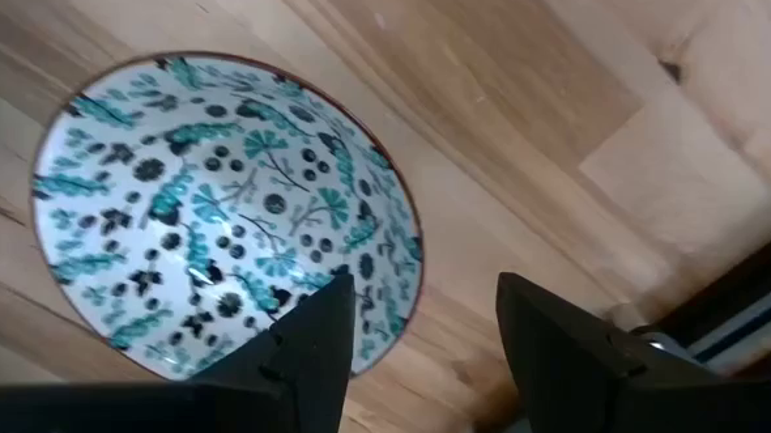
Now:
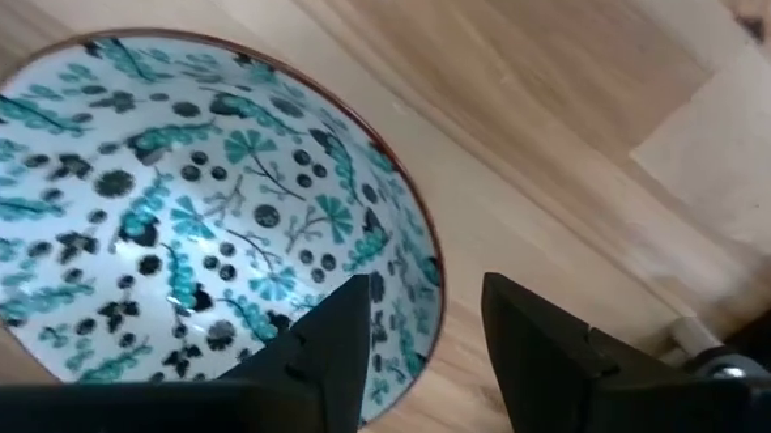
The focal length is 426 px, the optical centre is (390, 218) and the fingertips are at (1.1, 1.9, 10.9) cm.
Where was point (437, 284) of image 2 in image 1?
[418, 259]
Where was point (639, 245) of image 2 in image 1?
[585, 242]
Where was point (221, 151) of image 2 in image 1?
[241, 146]
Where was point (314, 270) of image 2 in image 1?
[313, 251]
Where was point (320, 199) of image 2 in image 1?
[322, 191]
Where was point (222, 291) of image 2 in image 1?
[232, 267]
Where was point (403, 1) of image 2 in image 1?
[401, 33]
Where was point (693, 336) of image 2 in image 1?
[627, 318]
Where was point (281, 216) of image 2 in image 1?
[287, 204]
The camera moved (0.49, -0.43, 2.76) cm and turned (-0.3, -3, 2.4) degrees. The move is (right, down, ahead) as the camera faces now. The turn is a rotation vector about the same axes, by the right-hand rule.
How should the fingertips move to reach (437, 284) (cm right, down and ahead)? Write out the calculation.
In image 1: (418, 259)
Lens distortion: small
With the camera's turn undone = (418, 259) rotated by (0.3, 3, -2.4) degrees = (442, 255)
Shift in y = 255 − 284 = -29 px
Pixels from centre = 255 − 218 = 37 px
Depth = (focal length × move down − pixels from centre × move ahead) ÷ shift = (426 × (-0.43) − 37 × 2.76) ÷ (-29) = (-183.18 − 102.12) ÷ (-29) = -285.3 ÷ (-29) = 9.8 cm
Right of the camera = (x − centre x) × depth ÷ focal length = (437 − 390) × 9.8 ÷ 426 = 1.1 cm
Down from the camera = (y − centre y) × depth ÷ focal length = (284 − 218) × 9.8 ÷ 426 = 1.5 cm
From the fingertips = (right, down, depth) − fingertips = (1.1, 1.5, 9.8) − (1.1, 1.9, 10.9) = (0.0, -0.4, -1.1) cm
Is that point where the fingertips would close? yes
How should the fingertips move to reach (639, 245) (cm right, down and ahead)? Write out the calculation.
In image 1: (585, 242)
Lens distortion: small
With the camera's turn undone = (585, 242) rotated by (0.3, 3, -2.4) degrees = (613, 231)
Shift in x = 613 − 639 = -26 px
Pixels from centre = 613 − 390 = 223 px
Depth = (focal length × move right − pixels from centre × move ahead) ÷ shift = (426 × 0.49 − 223 × 2.76) ÷ (-26) = (208.74 − 615.48) ÷ (-26) = -406.74 ÷ (-26) = 15.6 cm
Right of the camera = (x − centre x) × depth ÷ focal length = (639 − 390) × 15.6 ÷ 426 = 9.1 cm
Down from the camera = (y − centre y) × depth ÷ focal length = (245 − 218) × 15.6 ÷ 426 = 1.0 cm
From the fingertips = (right, down, depth) − fingertips = (9.1, 1.0, 15.6) − (1.1, 1.9, 10.9) = (8.0, -0.9, 4.7) cm
Is that point where the fingertips would close? no
